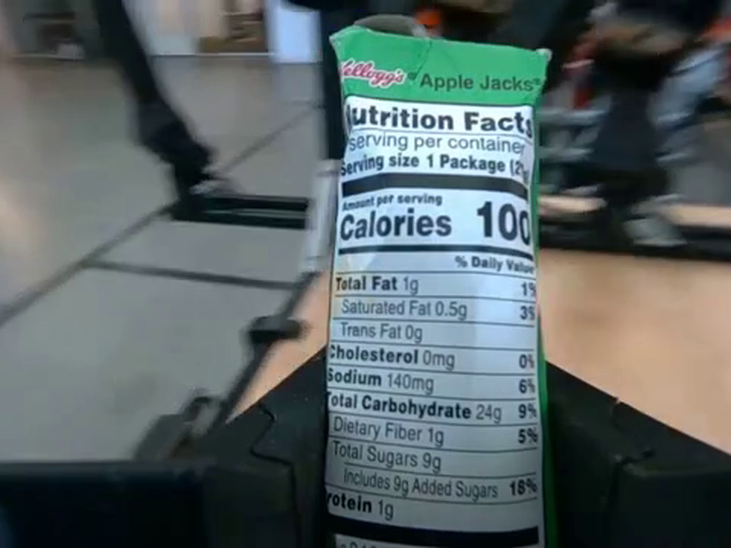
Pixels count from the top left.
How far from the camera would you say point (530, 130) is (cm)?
Somewhere near 8.1 centimetres.
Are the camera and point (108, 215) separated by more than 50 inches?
Yes
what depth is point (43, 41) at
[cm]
Roughly 525.7 centimetres from the viewpoint.
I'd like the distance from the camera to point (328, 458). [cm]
Around 7.6 centimetres.
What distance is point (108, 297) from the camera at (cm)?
About 208.4 centimetres.
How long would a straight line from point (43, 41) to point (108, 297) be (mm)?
About 4728 millimetres, straight-line.
